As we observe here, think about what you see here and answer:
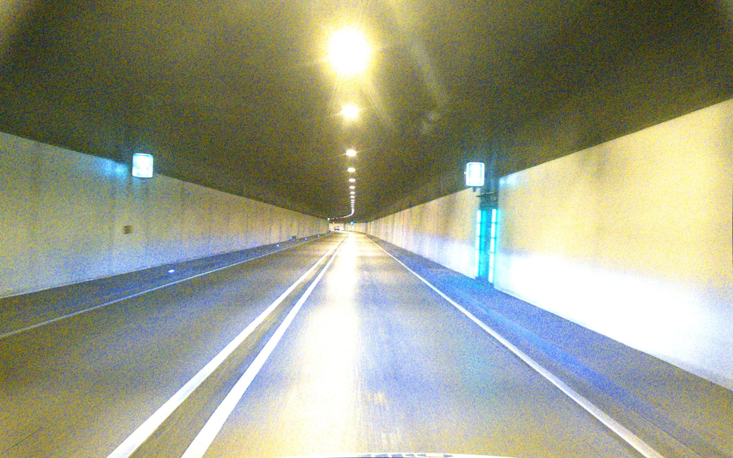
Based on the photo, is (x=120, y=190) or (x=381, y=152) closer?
(x=120, y=190)

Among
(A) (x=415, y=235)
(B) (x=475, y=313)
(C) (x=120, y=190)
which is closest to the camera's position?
(B) (x=475, y=313)

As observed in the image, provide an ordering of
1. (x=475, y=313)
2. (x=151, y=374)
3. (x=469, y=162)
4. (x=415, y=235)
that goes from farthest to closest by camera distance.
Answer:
(x=415, y=235)
(x=469, y=162)
(x=475, y=313)
(x=151, y=374)

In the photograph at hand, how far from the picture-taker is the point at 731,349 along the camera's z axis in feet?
18.8

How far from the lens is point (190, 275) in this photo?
18051mm

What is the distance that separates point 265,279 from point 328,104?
5.09m

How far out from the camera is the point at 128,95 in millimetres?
15783

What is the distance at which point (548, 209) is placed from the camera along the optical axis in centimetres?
1140

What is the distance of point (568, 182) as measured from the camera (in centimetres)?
1046

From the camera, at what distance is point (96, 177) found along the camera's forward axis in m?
14.2

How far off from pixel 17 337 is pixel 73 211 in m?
5.78

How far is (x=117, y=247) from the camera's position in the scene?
15644 mm

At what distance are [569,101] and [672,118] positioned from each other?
3.65 m

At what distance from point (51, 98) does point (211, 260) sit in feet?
38.1

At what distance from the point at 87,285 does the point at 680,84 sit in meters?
11.3

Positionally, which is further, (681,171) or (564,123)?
(564,123)

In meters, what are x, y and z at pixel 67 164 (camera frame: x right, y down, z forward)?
(-6.32, -1.20, 12.77)

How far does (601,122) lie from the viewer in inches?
360

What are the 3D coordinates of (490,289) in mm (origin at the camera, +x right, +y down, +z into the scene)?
(2948, 1544, 15455)

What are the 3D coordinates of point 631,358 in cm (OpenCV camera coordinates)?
(305, 149, 726)

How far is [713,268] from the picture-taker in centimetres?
608

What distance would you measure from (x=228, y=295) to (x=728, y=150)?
33.4ft

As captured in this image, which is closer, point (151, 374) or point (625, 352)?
point (151, 374)
